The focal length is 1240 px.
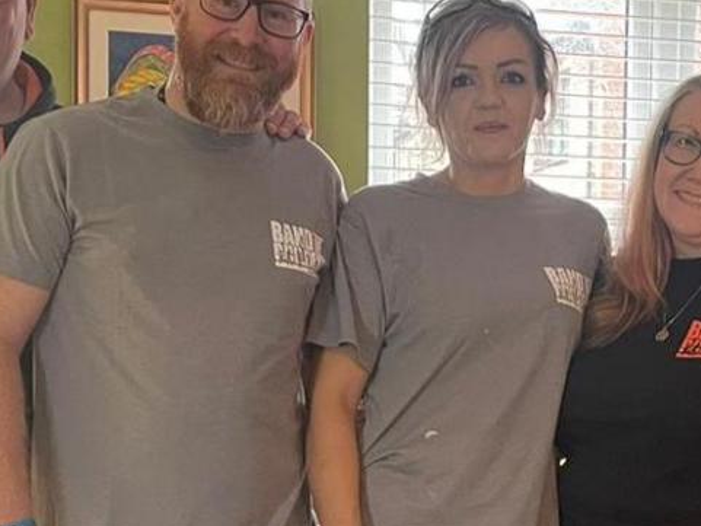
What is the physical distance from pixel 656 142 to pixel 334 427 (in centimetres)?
57

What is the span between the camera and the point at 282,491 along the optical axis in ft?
5.26

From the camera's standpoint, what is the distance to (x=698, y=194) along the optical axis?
5.13 feet

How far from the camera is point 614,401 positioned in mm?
1529

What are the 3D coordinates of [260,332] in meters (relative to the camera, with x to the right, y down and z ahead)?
(-0.11, 0.09, 1.59)

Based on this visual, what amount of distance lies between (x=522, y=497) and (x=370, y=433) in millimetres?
216

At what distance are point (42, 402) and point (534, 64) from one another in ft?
2.49

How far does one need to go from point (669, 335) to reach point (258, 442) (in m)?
0.54

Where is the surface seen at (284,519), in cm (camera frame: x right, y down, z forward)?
(-8, 33, 160)

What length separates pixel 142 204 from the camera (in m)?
1.59

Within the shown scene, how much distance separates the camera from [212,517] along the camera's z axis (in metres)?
1.55

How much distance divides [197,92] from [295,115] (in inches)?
6.2

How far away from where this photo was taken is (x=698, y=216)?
157cm

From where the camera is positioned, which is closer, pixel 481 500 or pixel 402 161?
pixel 481 500

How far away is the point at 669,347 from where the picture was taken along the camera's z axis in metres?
1.53

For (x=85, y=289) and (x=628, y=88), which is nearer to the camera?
(x=85, y=289)

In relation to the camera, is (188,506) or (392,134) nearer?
(188,506)

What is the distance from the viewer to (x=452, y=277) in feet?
5.19

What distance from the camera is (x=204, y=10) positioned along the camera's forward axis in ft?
5.37

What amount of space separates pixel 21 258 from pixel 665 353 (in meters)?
0.79

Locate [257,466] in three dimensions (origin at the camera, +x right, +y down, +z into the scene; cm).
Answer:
(-12, 26, 158)
